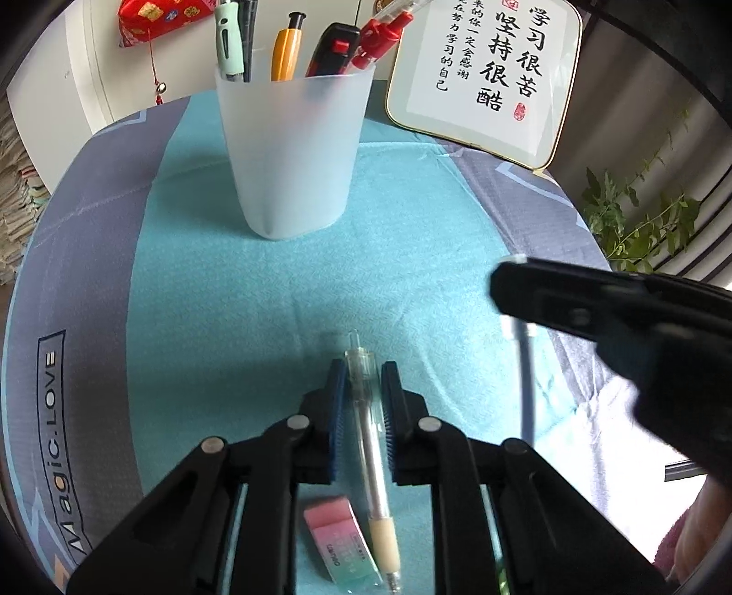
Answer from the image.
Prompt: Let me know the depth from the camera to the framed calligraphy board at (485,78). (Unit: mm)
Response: 192 mm or so.

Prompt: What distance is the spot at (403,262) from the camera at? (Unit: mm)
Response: Its depth is about 162 mm.

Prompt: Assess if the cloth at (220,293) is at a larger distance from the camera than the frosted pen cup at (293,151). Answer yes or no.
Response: Yes

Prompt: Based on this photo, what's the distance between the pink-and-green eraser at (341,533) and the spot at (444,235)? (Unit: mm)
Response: ~178 mm

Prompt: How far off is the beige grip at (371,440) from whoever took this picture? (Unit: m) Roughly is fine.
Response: Estimated at 0.11 m.

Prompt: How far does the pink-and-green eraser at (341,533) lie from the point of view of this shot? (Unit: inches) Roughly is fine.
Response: Roughly 3 in.

